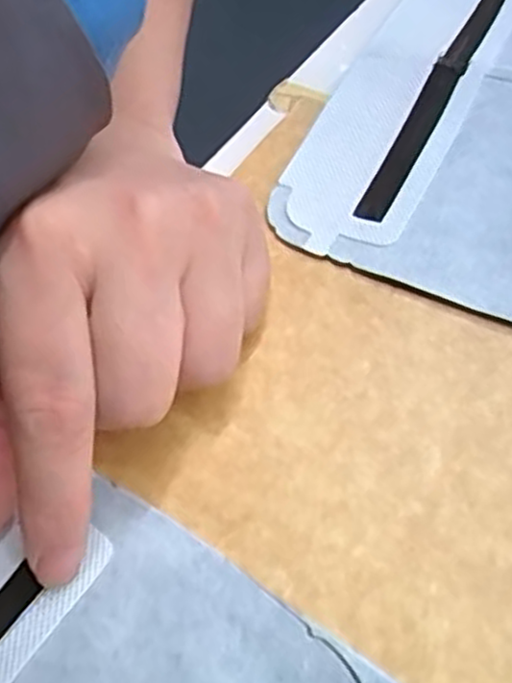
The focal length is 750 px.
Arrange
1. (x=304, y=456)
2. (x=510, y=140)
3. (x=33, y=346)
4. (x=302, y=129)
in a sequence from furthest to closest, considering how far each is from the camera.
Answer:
(x=302, y=129)
(x=510, y=140)
(x=304, y=456)
(x=33, y=346)

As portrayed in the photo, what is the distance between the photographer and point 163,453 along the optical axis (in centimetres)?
21.8

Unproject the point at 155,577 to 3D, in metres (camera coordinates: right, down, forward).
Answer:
(-0.025, 0.059, 0.198)

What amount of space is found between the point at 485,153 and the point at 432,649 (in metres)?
0.161

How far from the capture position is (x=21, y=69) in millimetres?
169

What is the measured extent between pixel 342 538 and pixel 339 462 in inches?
0.79

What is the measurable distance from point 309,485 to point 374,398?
3.1 centimetres

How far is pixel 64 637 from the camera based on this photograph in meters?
0.195

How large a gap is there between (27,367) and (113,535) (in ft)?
0.178

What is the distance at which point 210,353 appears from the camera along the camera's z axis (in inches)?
7.98

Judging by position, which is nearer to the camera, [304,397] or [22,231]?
[22,231]

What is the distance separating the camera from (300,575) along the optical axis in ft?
0.646

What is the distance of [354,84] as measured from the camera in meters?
0.288

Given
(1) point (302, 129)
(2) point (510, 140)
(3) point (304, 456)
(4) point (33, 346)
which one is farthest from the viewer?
(1) point (302, 129)

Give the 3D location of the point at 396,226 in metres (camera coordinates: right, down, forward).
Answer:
(0.047, -0.038, 0.244)

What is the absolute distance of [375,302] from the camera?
0.232 metres

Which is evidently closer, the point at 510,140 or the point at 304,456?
the point at 304,456

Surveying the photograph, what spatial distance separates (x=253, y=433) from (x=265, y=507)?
0.84 inches

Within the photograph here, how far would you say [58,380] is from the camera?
17.9 cm

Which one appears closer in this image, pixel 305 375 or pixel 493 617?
pixel 493 617

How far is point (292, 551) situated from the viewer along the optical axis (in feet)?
0.655

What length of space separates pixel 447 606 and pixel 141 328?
10.1 cm

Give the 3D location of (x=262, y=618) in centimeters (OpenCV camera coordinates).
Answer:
(0.2, 6.6, 18.8)
